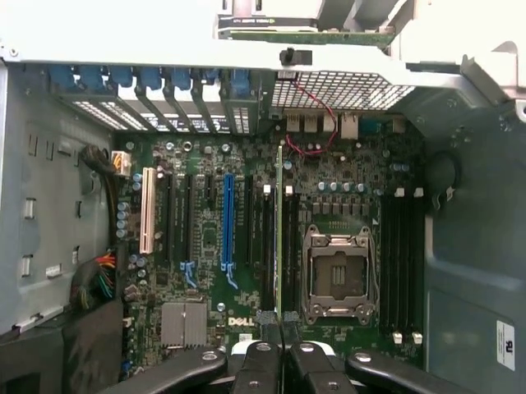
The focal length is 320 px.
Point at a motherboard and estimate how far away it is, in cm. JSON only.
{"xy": [256, 226], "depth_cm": 33.7}
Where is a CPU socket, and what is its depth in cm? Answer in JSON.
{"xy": [339, 274], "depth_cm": 33.5}
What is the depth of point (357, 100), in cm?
28.4
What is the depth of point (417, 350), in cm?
33.7
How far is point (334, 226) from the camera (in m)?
0.34
